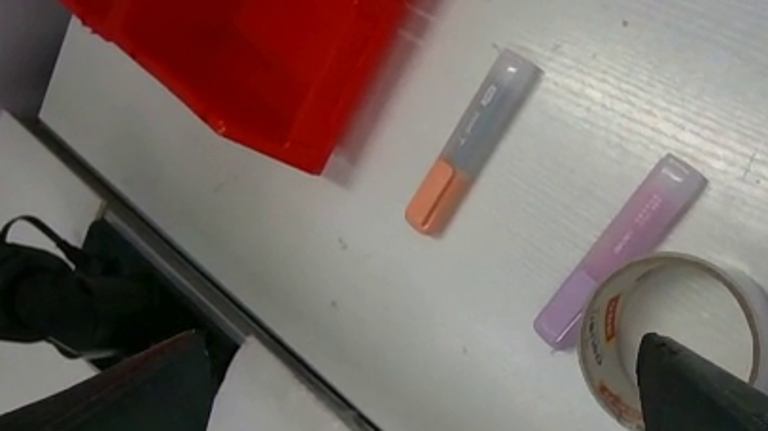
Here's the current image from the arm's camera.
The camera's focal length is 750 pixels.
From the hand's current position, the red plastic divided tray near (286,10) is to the left.
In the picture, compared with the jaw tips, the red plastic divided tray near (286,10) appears higher.
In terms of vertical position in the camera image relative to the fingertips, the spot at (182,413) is further down.
